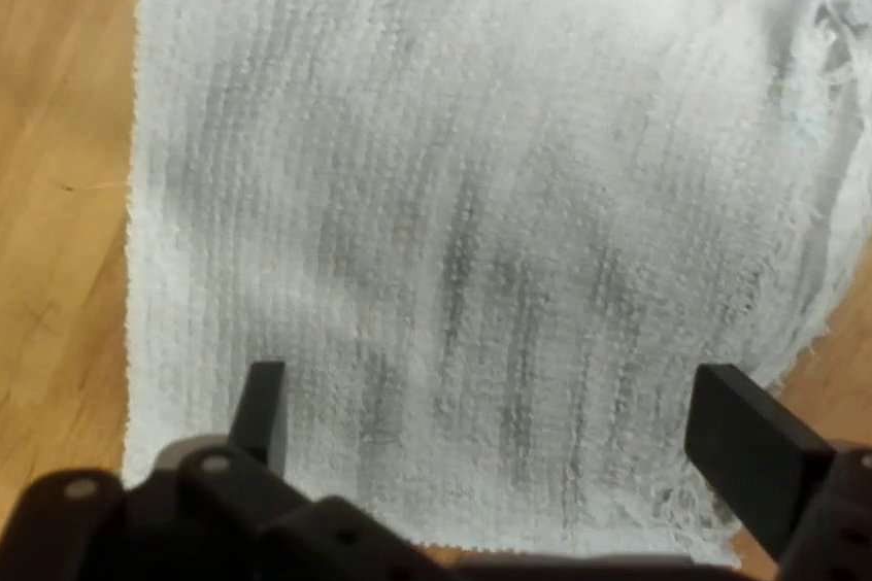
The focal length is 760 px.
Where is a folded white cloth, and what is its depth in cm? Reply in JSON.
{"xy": [468, 167], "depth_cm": 22.3}
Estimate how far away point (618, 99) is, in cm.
21.7
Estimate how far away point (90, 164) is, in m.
0.24
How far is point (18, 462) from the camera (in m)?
0.27
